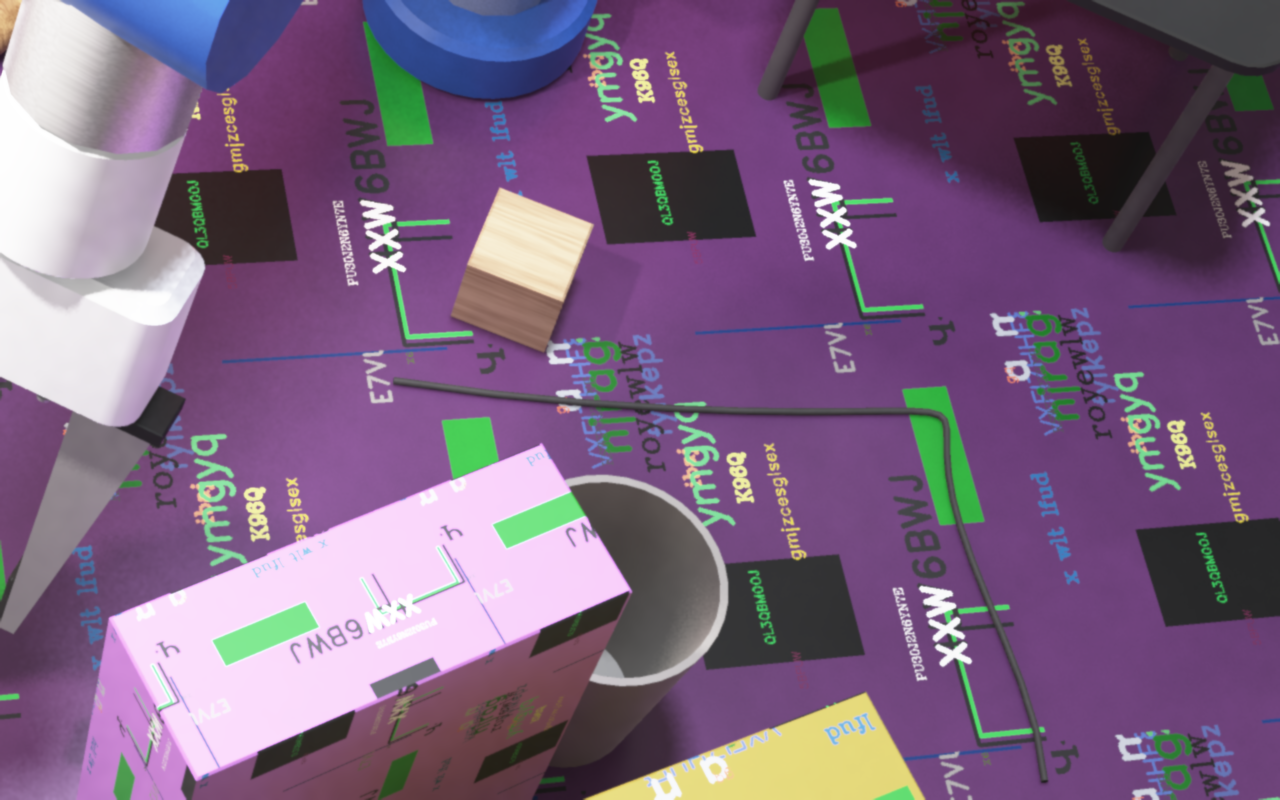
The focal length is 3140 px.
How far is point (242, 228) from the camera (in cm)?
129.9
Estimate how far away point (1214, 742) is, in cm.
127.8
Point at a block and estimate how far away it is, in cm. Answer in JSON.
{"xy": [521, 269], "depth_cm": 127.0}
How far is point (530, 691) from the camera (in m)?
1.039
